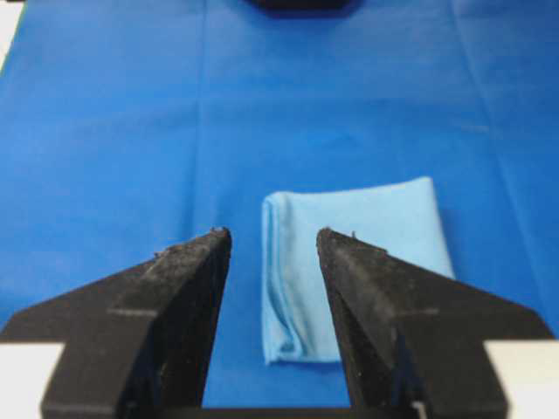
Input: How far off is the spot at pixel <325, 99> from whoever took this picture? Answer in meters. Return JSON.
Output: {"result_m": 0.572}
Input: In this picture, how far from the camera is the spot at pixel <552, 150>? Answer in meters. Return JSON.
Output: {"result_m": 0.530}
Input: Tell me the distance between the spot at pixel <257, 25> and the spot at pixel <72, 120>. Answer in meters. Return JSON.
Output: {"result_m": 0.234}
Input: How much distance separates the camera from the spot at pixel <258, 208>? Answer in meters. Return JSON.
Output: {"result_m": 0.489}
